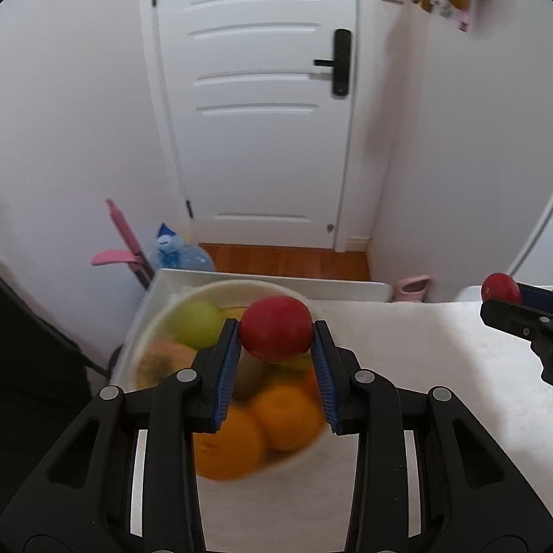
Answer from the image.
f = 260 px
the red tomato how wide
About 0.031m
Which has the larger depth value, the white door or the pink dustpan?
The white door
Which has the lower depth value, the cream fruit bowl or the red tomato?
The red tomato
